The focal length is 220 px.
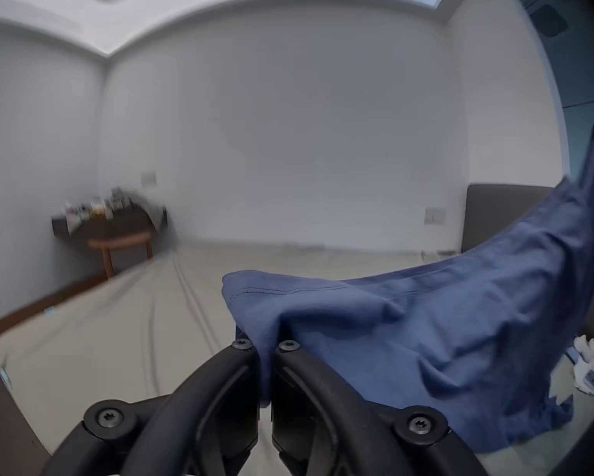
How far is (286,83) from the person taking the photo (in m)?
1.266

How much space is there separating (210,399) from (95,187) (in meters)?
2.570

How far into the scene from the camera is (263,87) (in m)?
1.283

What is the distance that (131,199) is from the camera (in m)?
1.309

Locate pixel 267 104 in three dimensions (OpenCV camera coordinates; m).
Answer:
(-0.179, -0.914, 1.313)

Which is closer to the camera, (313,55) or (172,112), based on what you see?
(313,55)

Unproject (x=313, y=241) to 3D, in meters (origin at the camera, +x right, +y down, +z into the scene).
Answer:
(0.111, 0.024, 1.499)

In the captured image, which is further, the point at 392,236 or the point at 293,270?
the point at 392,236

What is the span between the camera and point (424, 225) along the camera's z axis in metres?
1.395

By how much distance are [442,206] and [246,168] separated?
55.71 inches

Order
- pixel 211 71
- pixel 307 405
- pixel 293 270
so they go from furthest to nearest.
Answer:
pixel 211 71 → pixel 293 270 → pixel 307 405

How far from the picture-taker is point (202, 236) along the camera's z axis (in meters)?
1.575

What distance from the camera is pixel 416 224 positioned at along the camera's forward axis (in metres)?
1.400

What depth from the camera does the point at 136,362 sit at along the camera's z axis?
1.266ft

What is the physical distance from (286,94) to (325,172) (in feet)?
1.999

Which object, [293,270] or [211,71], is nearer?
[293,270]

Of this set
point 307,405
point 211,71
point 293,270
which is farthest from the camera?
point 211,71

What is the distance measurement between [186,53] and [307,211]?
167.8 cm

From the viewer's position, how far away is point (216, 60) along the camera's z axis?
1242 mm

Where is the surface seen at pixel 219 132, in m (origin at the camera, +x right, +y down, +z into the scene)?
(-0.542, -0.758, 1.382)

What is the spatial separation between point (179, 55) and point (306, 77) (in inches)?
44.45

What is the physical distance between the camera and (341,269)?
1.128 meters

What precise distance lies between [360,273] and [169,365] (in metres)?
0.916
